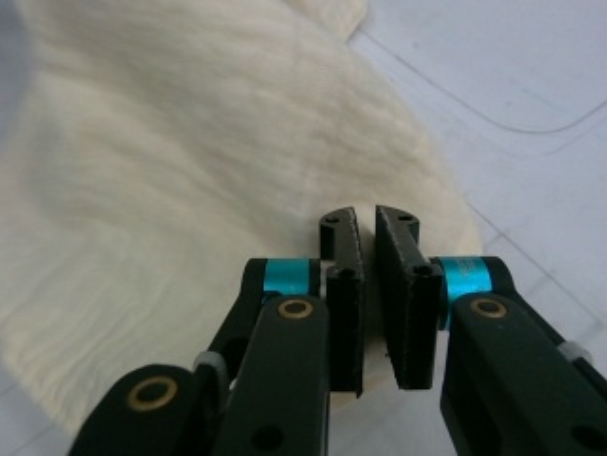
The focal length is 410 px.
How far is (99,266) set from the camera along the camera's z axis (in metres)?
0.16

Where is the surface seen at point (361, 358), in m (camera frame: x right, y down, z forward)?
(0.012, 0.026, 0.081)

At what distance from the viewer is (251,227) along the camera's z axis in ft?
0.44

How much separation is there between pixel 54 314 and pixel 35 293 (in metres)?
0.01

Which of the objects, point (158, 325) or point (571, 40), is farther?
point (571, 40)

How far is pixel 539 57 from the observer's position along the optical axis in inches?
7.08

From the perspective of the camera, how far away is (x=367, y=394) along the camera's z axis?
4.80 inches

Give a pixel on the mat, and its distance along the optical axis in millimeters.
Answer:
(585, 143), 156 millimeters

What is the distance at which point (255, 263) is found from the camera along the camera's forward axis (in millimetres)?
90

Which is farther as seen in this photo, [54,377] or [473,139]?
[473,139]

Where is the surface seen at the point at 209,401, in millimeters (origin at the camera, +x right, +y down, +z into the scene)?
(-13, 25, 59)

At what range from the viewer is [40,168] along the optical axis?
18.3 cm

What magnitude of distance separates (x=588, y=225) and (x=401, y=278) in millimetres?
101

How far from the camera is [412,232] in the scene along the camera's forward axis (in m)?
0.10

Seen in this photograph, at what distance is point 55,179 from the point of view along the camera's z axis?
0.18 m

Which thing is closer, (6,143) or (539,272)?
(539,272)

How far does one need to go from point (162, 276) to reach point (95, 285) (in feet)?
0.09

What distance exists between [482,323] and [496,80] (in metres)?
0.15
